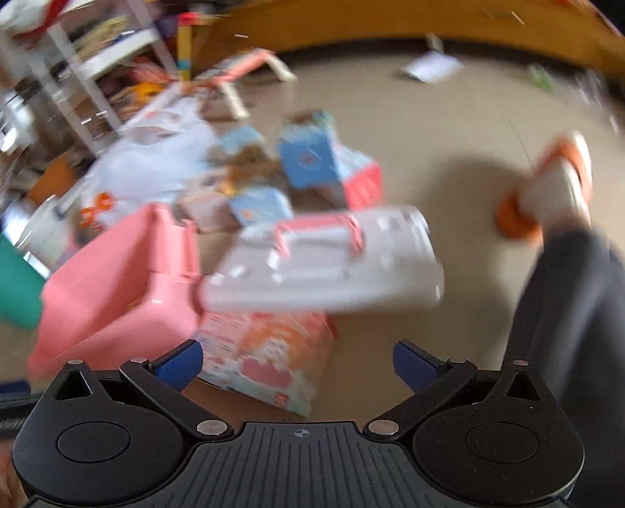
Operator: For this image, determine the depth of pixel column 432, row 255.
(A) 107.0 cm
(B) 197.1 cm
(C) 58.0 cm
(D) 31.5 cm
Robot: D
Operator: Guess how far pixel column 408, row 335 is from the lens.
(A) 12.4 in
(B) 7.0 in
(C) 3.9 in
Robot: A
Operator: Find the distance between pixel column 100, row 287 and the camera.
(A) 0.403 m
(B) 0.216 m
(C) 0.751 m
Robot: A
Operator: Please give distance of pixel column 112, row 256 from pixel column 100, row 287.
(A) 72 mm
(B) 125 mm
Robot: A
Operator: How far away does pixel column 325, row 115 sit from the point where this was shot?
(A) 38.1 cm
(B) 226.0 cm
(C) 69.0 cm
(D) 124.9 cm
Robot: A
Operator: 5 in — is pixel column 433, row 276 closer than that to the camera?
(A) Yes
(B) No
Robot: B
